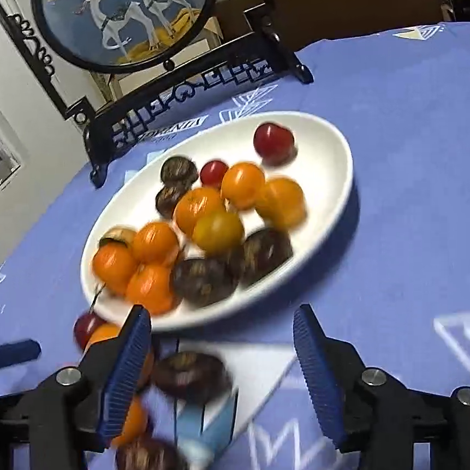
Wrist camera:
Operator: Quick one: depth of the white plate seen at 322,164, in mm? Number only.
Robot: 272
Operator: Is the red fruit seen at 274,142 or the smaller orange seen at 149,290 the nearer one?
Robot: smaller orange
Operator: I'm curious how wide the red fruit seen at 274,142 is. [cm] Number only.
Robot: 3.8
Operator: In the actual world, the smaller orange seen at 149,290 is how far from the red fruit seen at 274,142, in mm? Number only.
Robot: 170
